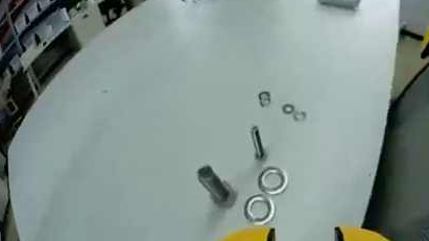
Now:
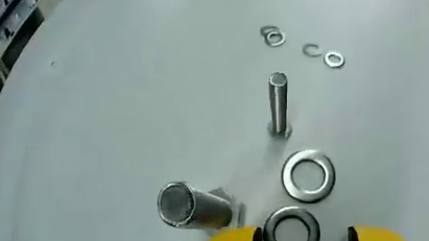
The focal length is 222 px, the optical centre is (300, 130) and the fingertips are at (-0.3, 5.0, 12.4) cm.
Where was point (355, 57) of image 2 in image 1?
[316, 113]
